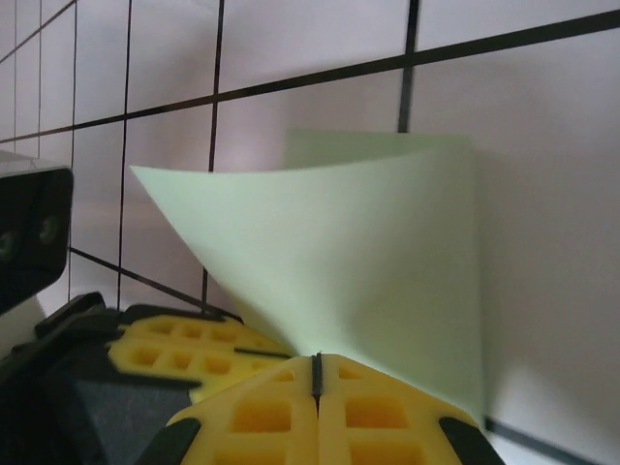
Less than 19 centimetres between the lens and the spot at column 297, row 119? True or false?
Answer: true
hey which is further back, the spot at column 350, row 213 or the spot at column 242, row 402
Answer: the spot at column 350, row 213
quick check: the spot at column 513, row 318 or the spot at column 138, row 201 closer to cam?
Answer: the spot at column 513, row 318
which of the spot at column 135, row 140 and the spot at column 77, row 117 does the camera see from farther away
Answer: the spot at column 77, row 117
What distance separates the spot at column 242, row 402 from the spot at column 77, row 117 (centimeters)? Roughly is fine. Don't use digits.
Answer: thirty-two centimetres
